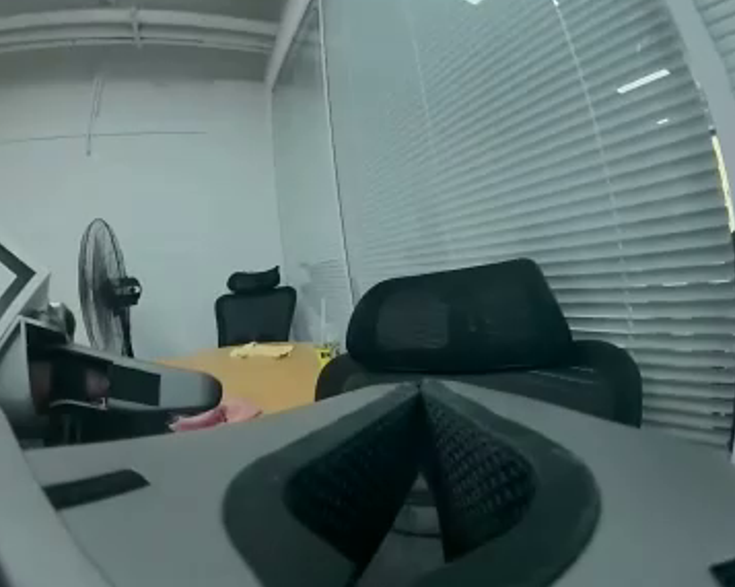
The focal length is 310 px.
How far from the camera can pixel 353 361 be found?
59.4 centimetres

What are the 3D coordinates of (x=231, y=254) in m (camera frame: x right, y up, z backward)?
(-0.941, 0.243, -2.115)

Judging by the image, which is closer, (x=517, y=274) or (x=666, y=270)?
(x=666, y=270)

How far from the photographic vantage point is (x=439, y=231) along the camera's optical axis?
687 millimetres

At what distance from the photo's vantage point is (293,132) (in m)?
1.57

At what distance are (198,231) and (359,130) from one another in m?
1.61

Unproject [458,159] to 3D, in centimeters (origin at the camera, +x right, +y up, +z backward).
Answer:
(18.4, 27.6, -58.4)

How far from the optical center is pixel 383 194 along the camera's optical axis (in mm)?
866

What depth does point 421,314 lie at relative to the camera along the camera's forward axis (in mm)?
535

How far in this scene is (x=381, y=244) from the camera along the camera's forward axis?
0.93 meters

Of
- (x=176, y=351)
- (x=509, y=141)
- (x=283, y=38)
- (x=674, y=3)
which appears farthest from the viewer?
(x=176, y=351)

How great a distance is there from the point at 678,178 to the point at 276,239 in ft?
7.20

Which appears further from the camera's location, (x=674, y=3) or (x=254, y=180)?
(x=254, y=180)

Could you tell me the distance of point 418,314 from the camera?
21.09 inches

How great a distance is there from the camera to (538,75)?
1.224 ft

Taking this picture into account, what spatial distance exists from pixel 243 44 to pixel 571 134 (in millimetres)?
2399

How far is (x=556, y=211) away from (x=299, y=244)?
1.48 metres

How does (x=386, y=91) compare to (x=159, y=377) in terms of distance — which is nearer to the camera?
(x=159, y=377)

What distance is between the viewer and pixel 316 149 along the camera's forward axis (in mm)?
1281

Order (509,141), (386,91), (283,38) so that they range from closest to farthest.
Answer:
(509,141), (386,91), (283,38)

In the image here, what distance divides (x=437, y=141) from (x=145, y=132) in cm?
235.3

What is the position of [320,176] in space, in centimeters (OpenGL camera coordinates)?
(-21.5, 49.5, -128.1)

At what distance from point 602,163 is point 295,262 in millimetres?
1697
